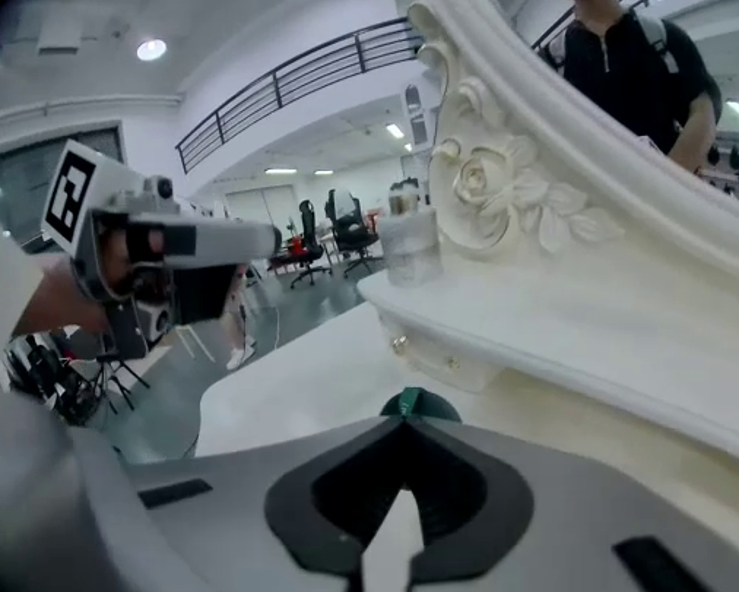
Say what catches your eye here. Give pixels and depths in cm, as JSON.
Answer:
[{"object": "drawer", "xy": [427, 355], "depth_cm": 21.7}]

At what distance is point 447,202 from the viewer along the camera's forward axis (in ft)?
0.816

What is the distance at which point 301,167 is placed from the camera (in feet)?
14.452

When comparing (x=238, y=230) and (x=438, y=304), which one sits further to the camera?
(x=438, y=304)

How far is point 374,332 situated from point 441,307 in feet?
0.588

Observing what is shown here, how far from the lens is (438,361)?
207 mm

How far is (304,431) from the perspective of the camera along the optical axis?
215 millimetres

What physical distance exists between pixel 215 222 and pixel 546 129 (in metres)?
0.252

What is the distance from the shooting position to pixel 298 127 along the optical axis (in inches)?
123.18

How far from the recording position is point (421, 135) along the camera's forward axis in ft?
5.457

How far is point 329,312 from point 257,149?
11.208 feet

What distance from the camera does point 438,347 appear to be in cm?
19.8

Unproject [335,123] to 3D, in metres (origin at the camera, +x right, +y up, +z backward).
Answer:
(-0.646, 2.830, -3.196)

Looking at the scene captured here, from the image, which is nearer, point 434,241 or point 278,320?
point 434,241

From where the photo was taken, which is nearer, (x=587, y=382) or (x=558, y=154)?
(x=587, y=382)

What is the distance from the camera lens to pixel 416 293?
0.224 m

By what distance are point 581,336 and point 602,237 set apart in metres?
0.097

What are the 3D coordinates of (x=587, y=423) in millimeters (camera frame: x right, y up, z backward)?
(186, -111, -118)
